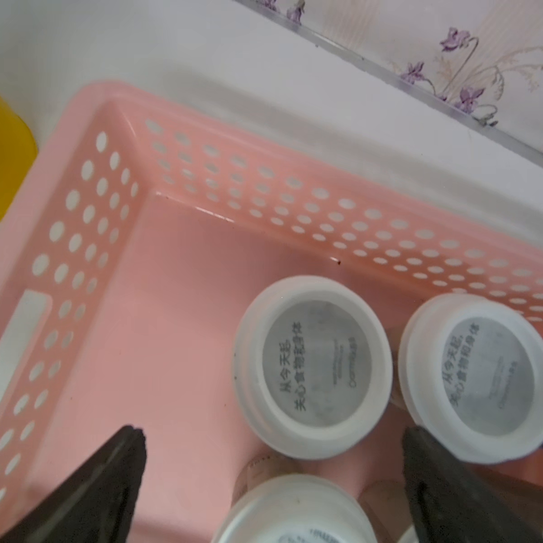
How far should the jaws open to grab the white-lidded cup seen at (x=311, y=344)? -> 6.7 centimetres
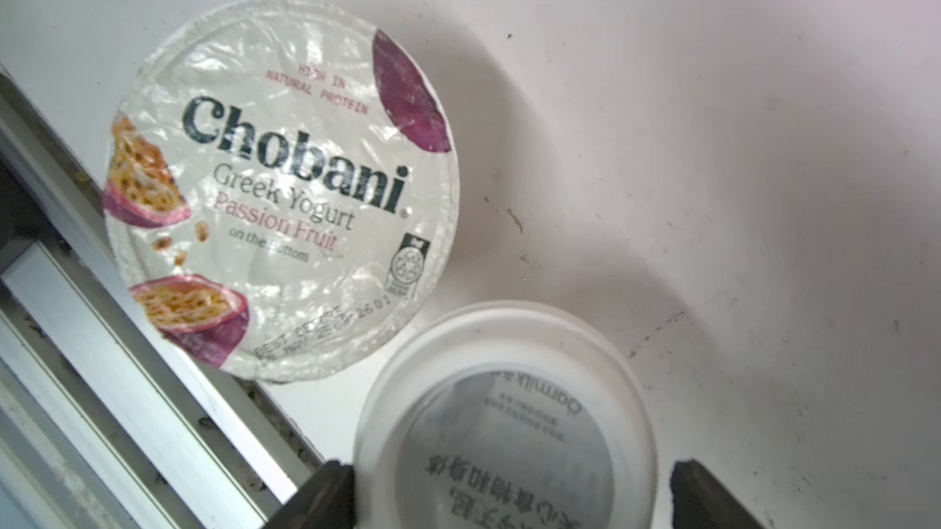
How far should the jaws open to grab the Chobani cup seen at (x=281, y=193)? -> 9.2 centimetres
